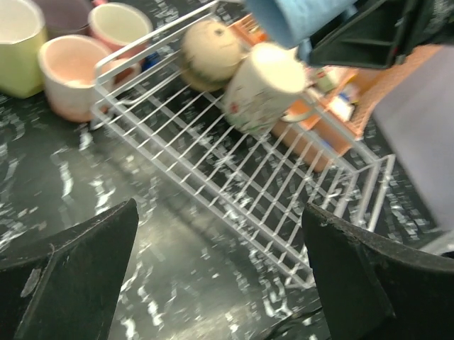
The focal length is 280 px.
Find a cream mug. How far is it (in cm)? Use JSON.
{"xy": [270, 81], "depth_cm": 38.9}
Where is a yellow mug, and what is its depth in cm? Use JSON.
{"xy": [23, 26], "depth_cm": 32.4}
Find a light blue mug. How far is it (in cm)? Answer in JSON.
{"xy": [289, 21], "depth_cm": 22.0}
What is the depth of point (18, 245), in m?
0.33
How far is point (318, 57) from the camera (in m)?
0.27
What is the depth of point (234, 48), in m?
0.43
